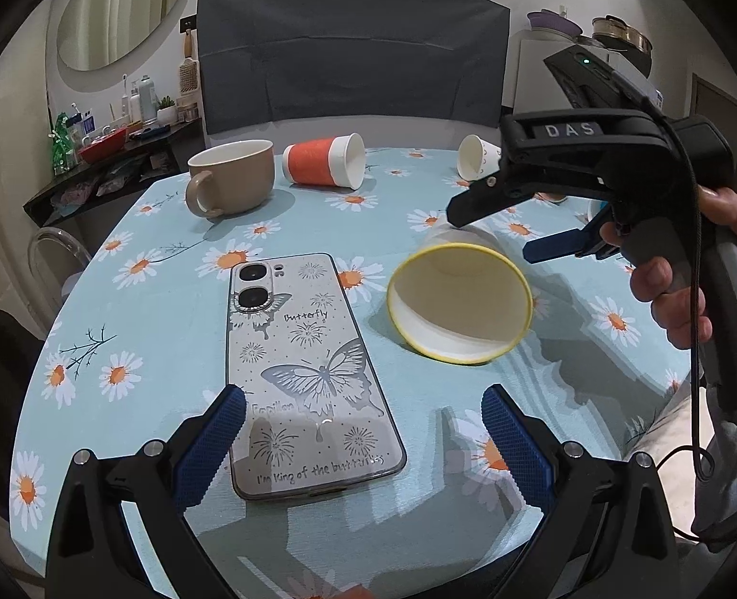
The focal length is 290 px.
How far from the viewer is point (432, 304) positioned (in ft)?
0.533

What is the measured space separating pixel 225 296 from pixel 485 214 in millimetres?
178

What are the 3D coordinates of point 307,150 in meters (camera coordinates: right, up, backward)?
(-0.072, 0.179, -0.315)

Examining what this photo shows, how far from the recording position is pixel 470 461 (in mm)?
120

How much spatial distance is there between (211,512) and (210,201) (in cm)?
28.0

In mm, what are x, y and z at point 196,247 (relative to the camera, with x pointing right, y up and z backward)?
(-165, 50, -246)

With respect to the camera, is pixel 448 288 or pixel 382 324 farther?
pixel 382 324

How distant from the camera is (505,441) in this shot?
0.086m

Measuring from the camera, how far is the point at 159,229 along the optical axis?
0.276 m

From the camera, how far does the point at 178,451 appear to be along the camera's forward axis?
6.2 cm

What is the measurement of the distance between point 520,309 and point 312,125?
3.326ft

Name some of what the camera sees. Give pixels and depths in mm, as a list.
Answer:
- glossy butterfly phone [311,371]: 143 mm
- daisy-print table [138,376]: 138 mm

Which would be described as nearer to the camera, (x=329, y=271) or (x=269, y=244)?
(x=329, y=271)

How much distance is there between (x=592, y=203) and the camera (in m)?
0.333

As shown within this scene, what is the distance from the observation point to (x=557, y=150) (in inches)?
3.38

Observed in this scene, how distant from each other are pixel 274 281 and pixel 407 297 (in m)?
0.090

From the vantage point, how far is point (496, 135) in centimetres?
106.6

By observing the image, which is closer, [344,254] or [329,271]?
[329,271]
